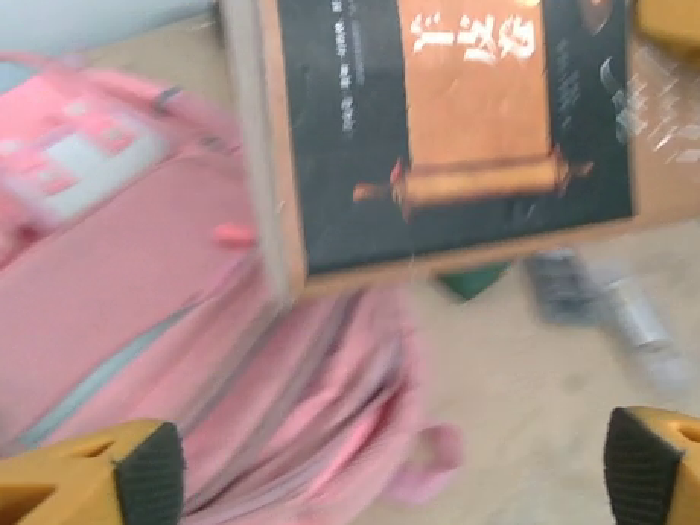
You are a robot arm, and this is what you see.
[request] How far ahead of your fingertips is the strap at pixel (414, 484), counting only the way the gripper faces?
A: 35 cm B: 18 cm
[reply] B: 18 cm
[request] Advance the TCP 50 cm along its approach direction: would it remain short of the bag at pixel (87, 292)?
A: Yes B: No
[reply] B: No
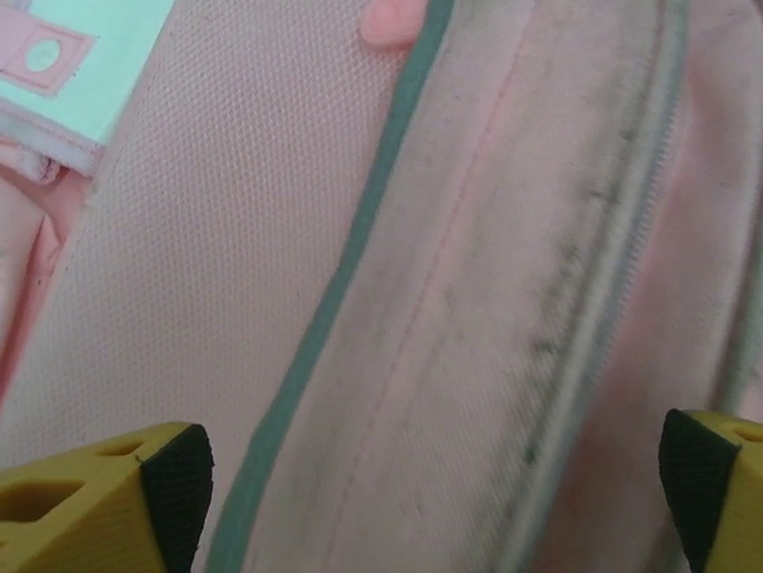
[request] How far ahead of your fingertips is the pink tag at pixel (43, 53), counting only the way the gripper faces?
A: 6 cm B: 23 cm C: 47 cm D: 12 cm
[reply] D: 12 cm
